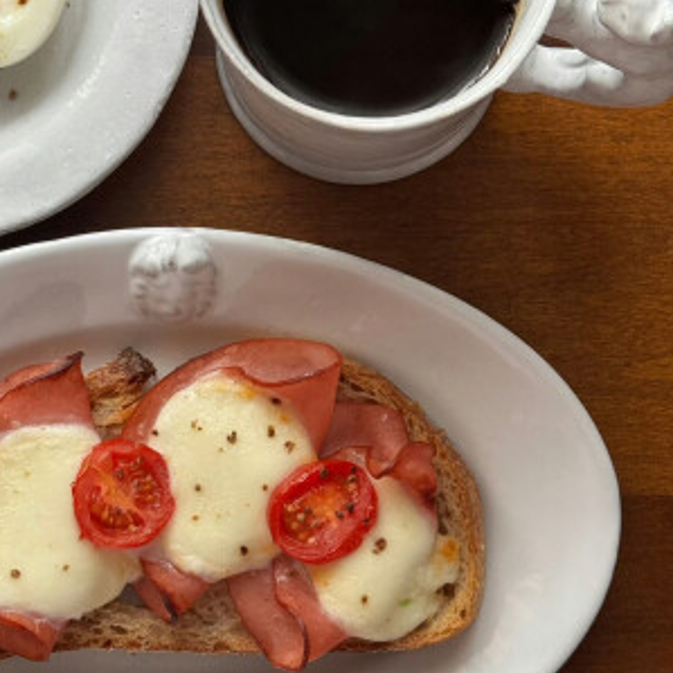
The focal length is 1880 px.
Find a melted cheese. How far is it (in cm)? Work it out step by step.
Pixel: (223, 473)
Edges: (210, 579), (237, 381)
Span in pixels = √((237 − 210)² + (579 − 381)²) = 200 px
Physical span ≈ 5.2 cm
Distance from the camera = focal length × physical span / span in pixels = 1880 × 5.2 / 200 = 48.9 cm
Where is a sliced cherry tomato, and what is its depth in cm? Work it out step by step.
Pixel: (122, 496)
Edges: (118, 548), (127, 440)
Span in pixels = √((127 − 118)² + (548 − 440)²) = 108 px
Physical span ≈ 2.8 cm
Distance from the camera = focal length × physical span / span in pixels = 1880 × 2.8 / 108 = 48.7 cm
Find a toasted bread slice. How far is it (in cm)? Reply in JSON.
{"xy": [129, 624], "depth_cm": 51.0}
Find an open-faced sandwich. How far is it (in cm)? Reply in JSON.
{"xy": [178, 516], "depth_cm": 48.9}
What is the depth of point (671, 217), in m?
0.526
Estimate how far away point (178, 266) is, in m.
0.496
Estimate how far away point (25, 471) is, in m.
0.492
